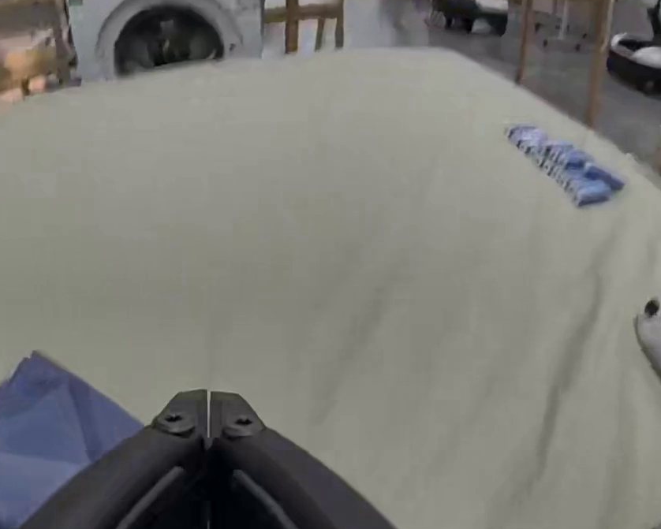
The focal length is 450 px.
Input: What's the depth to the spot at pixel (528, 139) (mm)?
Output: Depth: 600 millimeters.
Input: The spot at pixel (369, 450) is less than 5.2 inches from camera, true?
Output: No
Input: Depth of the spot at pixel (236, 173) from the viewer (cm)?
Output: Its depth is about 49.3 centimeters.
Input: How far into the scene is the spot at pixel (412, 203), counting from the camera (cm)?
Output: Looks like 46.8 centimeters.
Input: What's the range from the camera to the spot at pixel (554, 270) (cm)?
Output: Roughly 40.0 centimeters.
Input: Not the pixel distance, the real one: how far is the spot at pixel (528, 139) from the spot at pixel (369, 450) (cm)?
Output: That's roughly 50.8 centimeters.
